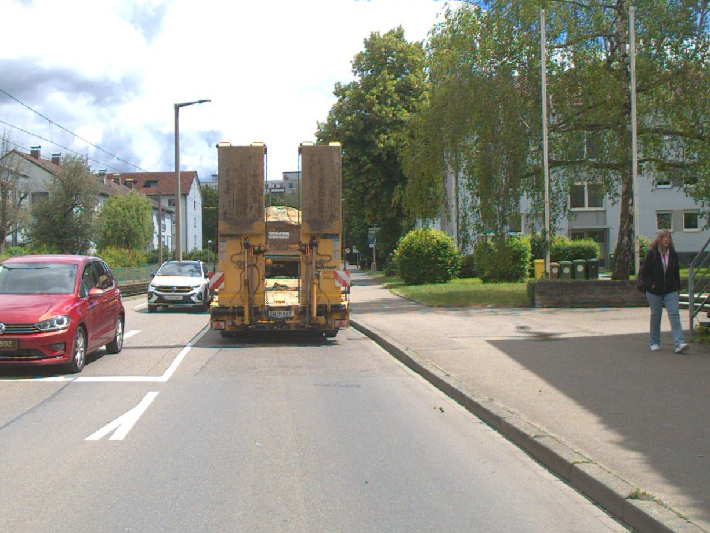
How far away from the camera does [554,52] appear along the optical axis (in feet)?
104

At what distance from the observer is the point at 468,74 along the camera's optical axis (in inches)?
1134

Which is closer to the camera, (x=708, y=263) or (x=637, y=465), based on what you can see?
(x=637, y=465)

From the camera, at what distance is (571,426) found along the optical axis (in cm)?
844

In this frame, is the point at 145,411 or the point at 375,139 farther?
the point at 375,139

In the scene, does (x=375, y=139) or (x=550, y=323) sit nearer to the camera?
(x=550, y=323)

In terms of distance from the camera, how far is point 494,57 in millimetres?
28604

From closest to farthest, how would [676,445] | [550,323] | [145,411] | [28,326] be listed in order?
[676,445]
[145,411]
[28,326]
[550,323]

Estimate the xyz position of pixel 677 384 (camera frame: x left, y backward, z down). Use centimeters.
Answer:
(-360, -1079, 126)

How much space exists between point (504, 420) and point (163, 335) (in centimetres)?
1227

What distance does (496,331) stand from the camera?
1873 centimetres

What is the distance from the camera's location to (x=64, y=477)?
6.70 meters

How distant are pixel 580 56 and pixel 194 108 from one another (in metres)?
25.3

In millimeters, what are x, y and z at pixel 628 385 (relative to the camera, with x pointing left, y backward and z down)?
(-3044, -10715, 1270)

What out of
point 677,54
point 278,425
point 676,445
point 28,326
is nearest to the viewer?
point 676,445

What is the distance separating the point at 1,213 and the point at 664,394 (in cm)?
4672

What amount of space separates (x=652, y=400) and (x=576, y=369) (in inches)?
103

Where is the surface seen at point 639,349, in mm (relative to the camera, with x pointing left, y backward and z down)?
(-4245, -14348, 1178)

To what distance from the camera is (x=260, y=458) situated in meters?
7.47

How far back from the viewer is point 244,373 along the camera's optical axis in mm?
13248

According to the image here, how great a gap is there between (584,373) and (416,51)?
71.2 feet

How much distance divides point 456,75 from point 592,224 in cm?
2667

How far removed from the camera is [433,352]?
14895mm
